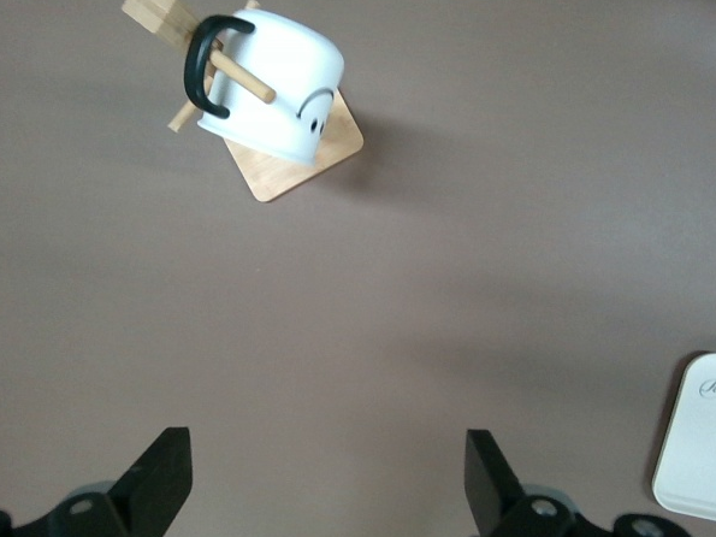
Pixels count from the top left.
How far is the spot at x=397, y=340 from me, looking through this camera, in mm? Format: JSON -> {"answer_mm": 627}
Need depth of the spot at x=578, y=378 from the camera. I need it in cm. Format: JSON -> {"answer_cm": 61.1}
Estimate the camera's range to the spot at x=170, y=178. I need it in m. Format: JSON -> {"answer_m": 0.631}
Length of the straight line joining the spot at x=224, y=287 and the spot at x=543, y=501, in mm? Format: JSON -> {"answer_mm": 581}
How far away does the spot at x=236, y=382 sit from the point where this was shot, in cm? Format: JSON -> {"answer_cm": 65.2}
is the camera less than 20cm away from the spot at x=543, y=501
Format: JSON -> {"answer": true}
